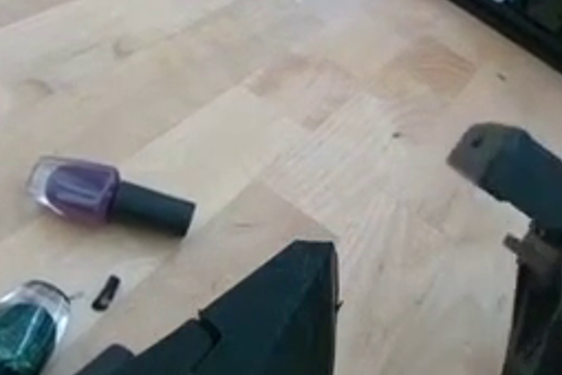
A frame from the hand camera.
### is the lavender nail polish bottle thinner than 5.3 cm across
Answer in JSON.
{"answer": true}

